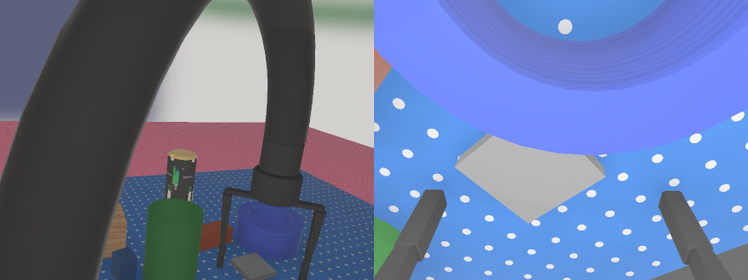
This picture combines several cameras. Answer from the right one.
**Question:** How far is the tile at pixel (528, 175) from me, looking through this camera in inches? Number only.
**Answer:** 5.2

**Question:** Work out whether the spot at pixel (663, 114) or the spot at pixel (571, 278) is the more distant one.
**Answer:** spot at pixel (571, 278)

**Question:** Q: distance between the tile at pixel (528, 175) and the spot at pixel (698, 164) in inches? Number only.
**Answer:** 3.2

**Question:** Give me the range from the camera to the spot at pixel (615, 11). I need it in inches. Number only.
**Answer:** 4.1

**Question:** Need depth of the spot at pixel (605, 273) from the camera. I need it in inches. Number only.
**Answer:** 7.4

